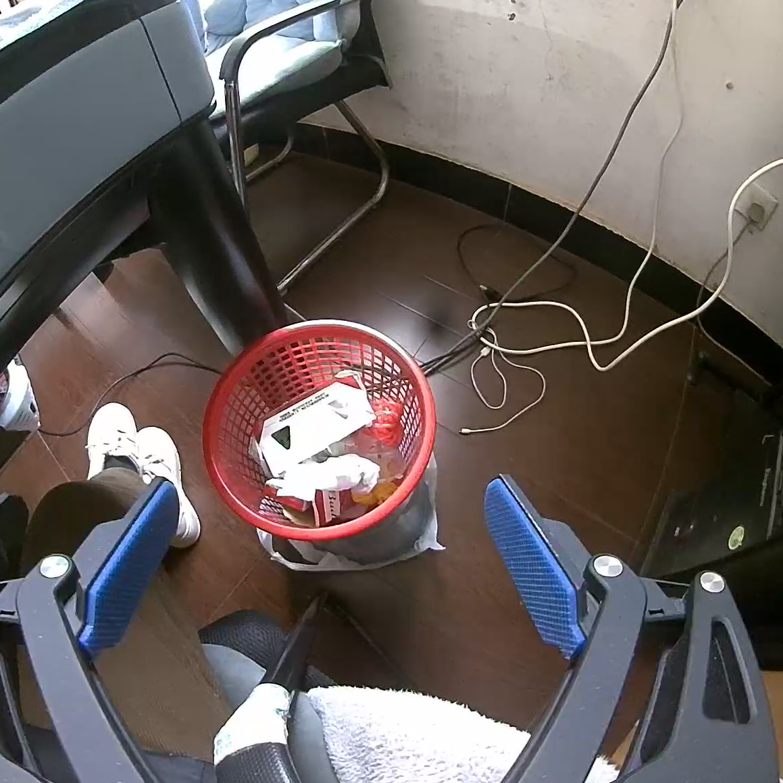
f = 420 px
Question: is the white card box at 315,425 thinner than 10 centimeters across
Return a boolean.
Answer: true

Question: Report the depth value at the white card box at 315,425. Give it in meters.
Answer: approximately 0.406 meters

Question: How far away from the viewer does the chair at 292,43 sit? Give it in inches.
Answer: approximately 25.5 inches

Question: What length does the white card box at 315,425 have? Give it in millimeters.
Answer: approximately 125 millimeters

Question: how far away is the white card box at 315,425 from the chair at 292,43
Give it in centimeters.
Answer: approximately 75.2 centimeters

